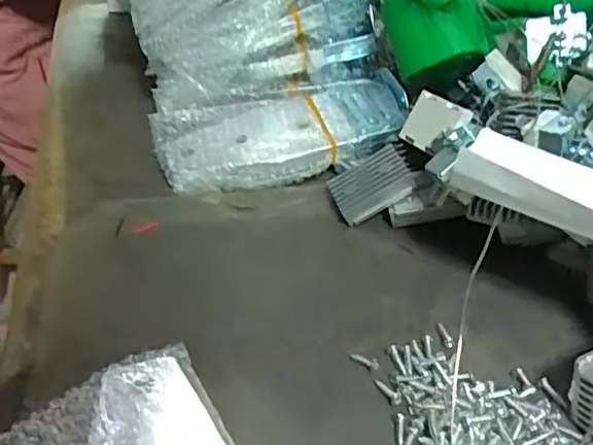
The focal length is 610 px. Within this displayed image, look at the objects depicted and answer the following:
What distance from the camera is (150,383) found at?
0.245 meters

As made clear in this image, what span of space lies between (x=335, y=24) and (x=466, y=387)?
0.265 m

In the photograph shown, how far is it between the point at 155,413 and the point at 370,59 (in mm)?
297

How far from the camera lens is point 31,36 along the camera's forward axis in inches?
31.45

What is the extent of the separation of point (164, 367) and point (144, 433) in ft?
0.113

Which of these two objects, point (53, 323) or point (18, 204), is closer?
point (53, 323)

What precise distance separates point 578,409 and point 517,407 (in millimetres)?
26

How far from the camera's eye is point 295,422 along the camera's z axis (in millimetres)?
257

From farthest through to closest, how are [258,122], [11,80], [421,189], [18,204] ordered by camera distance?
1. [18,204]
2. [11,80]
3. [258,122]
4. [421,189]

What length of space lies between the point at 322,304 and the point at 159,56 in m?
0.204

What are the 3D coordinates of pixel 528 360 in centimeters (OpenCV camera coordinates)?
(10.8, 6.4, 28.3)

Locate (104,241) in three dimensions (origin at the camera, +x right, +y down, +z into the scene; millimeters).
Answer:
(-107, 11, 337)

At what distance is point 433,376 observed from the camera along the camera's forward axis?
269mm

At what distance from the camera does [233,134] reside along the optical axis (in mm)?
383

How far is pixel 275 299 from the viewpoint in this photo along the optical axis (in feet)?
0.988

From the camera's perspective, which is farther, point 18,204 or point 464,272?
point 18,204

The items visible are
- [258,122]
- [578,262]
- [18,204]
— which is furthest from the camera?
[18,204]

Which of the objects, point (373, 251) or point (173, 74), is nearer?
point (373, 251)

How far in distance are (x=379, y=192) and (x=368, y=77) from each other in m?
0.121

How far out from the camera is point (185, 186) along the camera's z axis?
1.186ft

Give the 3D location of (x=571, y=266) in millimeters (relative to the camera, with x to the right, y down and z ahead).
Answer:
(144, 23, 317)

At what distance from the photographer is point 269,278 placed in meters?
0.310

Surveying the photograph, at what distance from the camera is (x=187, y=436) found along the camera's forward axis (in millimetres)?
225
